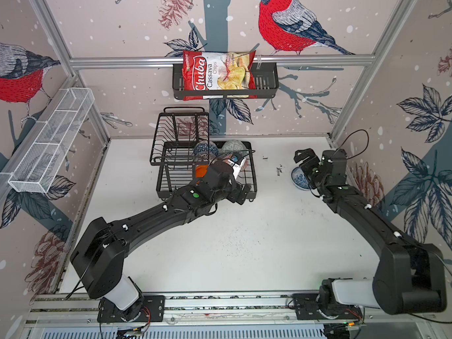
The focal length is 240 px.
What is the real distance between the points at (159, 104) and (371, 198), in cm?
103.0
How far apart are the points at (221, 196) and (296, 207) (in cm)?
46.2
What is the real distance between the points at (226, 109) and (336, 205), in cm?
71.8
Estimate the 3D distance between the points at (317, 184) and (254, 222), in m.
0.310
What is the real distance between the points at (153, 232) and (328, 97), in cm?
101.5
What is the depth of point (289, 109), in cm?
118.7
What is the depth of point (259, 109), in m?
1.192
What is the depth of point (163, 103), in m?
1.146
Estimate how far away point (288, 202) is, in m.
1.001
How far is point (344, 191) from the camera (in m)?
0.632
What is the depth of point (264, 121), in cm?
124.3
